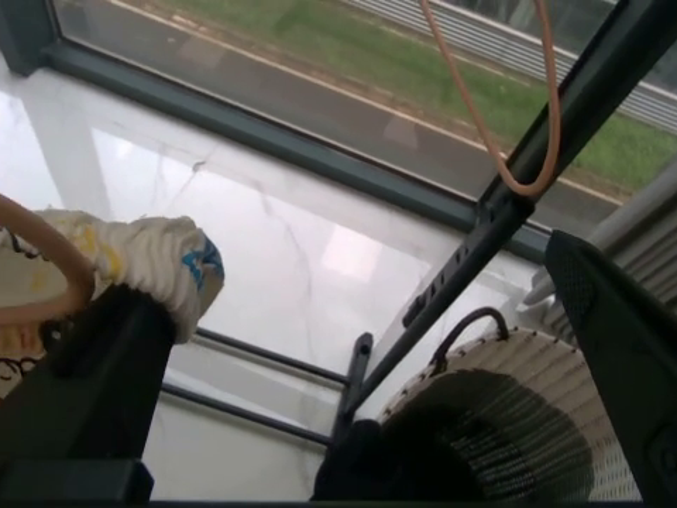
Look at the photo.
Does the gap between the lens and point (576,48) exceed 2000 mm?
Answer:
No
Point (552,392) farther than point (569,130) by, in mm? Reply in plain English.
Answer:
432 mm.
Depth to point (203,213), please. Measure in mm. Reply in plain English.
Answer:
That's 1275 mm.
